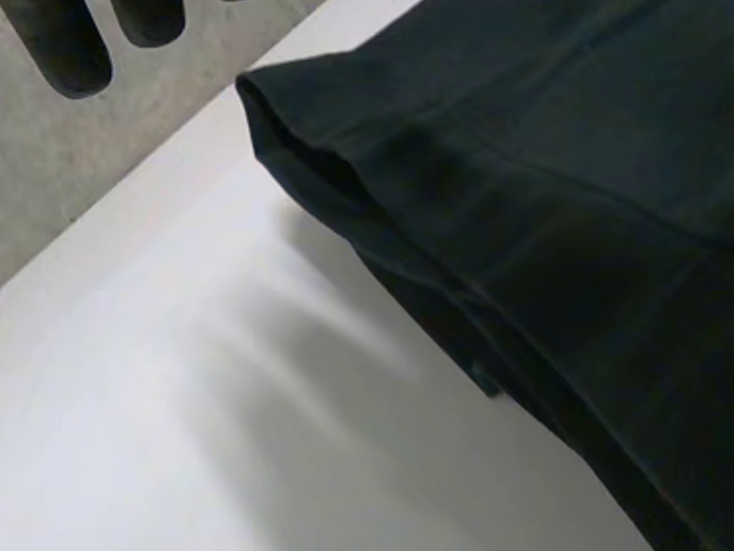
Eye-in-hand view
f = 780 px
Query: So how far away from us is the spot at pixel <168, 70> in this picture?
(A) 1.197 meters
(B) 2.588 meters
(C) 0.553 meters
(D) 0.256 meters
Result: C
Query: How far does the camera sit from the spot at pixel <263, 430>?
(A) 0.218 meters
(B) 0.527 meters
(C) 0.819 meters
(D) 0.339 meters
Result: D
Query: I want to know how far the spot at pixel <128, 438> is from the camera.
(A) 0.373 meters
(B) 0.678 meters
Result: A
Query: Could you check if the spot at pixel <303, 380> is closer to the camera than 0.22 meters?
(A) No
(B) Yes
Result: A
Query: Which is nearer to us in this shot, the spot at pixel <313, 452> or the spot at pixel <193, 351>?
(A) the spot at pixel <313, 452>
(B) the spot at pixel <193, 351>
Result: A
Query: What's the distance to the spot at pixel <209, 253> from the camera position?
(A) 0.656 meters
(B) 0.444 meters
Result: B
